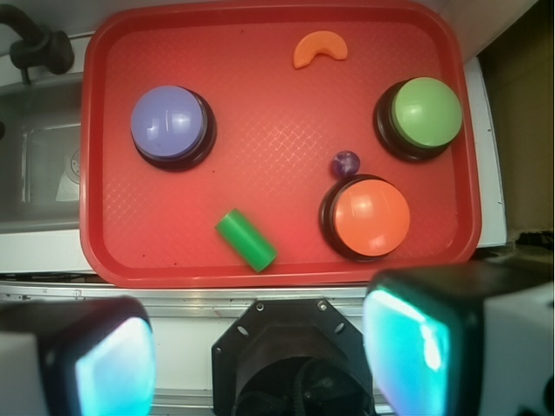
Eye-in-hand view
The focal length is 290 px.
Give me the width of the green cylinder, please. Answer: approximately 2.9 centimetres
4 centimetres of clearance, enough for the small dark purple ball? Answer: yes
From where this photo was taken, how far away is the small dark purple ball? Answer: approximately 27.4 centimetres
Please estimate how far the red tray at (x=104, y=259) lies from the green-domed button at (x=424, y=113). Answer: approximately 34.9 centimetres
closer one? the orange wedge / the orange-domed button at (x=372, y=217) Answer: the orange-domed button
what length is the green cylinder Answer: approximately 6.4 centimetres
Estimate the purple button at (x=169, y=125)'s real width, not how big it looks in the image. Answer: approximately 8.0 centimetres
